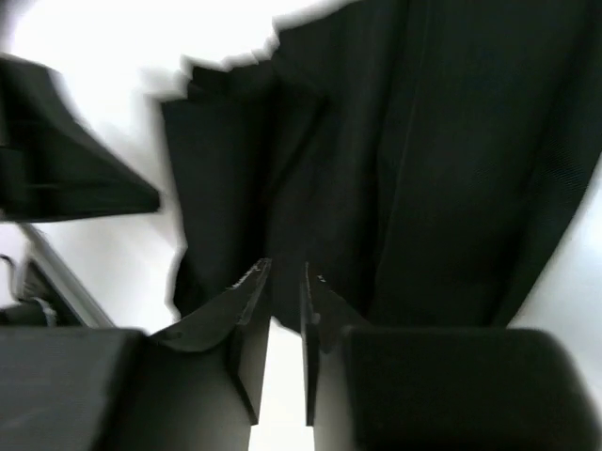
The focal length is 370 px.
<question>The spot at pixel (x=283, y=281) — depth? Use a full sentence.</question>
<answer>The range from the camera to the spot at pixel (x=283, y=281) is 29.0 cm.</answer>
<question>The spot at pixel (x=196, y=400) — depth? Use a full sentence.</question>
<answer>The range from the camera to the spot at pixel (x=196, y=400) is 6.0 cm.</answer>
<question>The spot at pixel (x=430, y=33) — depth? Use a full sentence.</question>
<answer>The range from the camera to the spot at pixel (x=430, y=33) is 20.5 cm.</answer>
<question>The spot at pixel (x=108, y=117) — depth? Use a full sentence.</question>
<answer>The range from the camera to the spot at pixel (x=108, y=117) is 40.5 cm.</answer>
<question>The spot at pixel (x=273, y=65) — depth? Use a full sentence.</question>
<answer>The range from the camera to the spot at pixel (x=273, y=65) is 27.5 cm.</answer>
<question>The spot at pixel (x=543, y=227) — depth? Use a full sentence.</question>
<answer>The range from the camera to the spot at pixel (x=543, y=227) is 19.9 cm.</answer>
